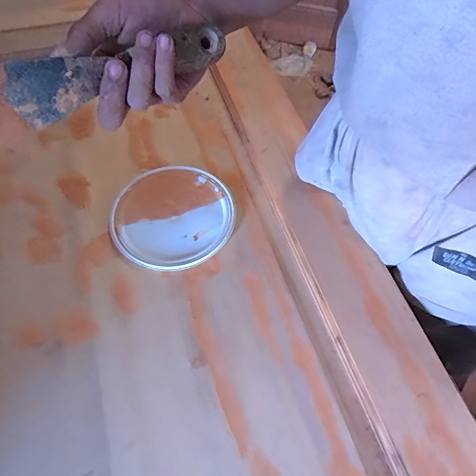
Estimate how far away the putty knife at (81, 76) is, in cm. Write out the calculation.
Edge pixels: (2, 97), (224, 52)
Actual size parallel to the image plane ≈ 16.8 cm
Size in pixels = √((224 - 2)² + (97 - 52)²) = 227 px
Focal length ≈ 360 px
Depth = focal length × actual size / size in pixels = 360 × 16.8 / 227 = 26.6 cm
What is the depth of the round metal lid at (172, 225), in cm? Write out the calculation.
Edge pixels: (108, 218), (235, 218)
Actual size parallel to the image plane ≈ 18.5 cm
Size in pixels = 235 - 108 = 127 px
Depth = focal length × actual size / size in pixels = 360 × 18.5 / 127 = 52.4 cm
